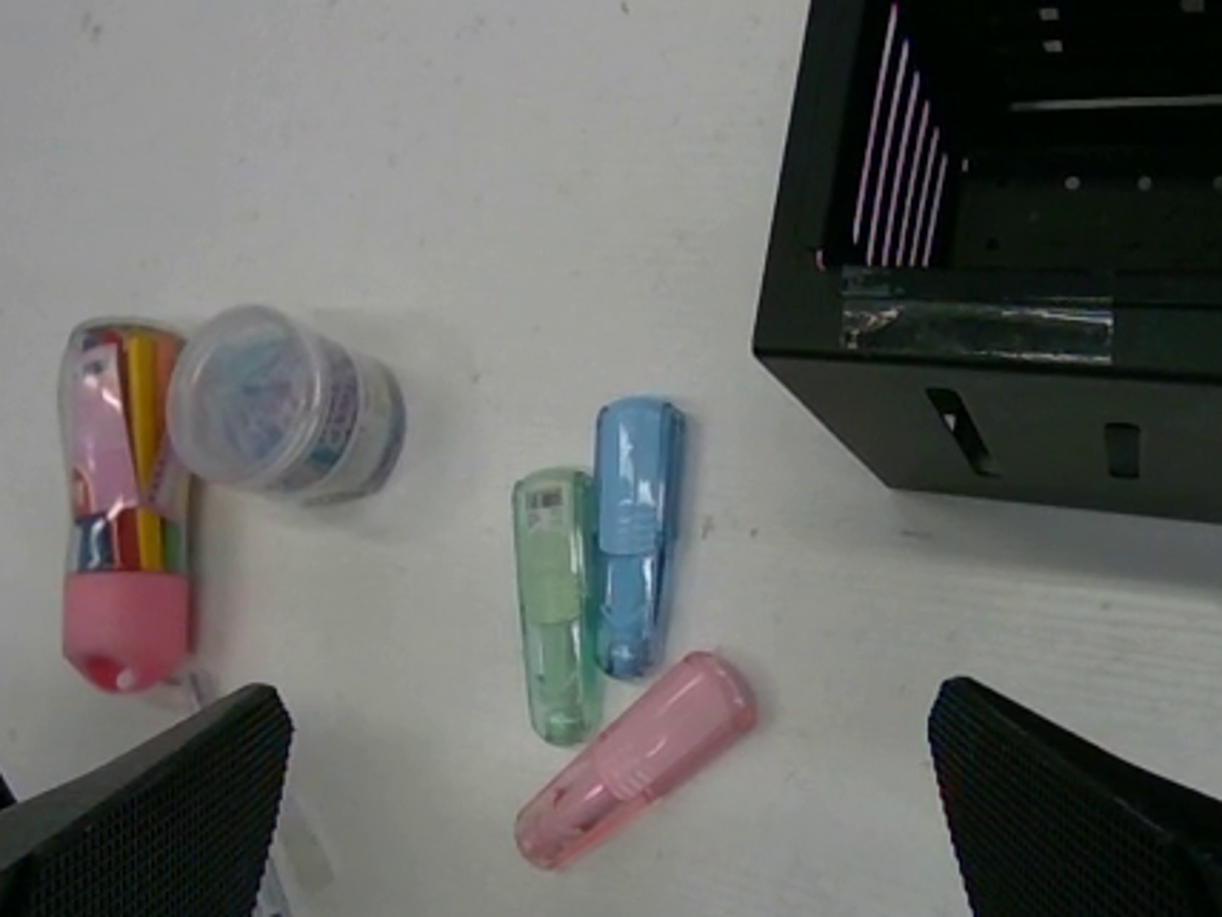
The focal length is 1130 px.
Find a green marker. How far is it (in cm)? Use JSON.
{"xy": [555, 607], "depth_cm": 34.5}
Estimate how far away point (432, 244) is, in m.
0.40
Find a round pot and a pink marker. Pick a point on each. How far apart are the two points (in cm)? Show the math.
Round pot: pixel (286, 401), depth ≈ 35.4 cm
Pink marker: pixel (640, 755), depth ≈ 32.5 cm
Offset in the image plane ≈ 15.3 cm
Depth offset = 35.4 - 32.5 = 2.9 cm
Distance = √(offset in the image plane² + depth offset²) = √(15.3² + 2.9²) = 15.6 cm
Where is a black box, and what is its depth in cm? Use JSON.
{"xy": [1169, 441], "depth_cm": 21.1}
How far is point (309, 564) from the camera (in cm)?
40.2
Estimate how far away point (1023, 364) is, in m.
0.19
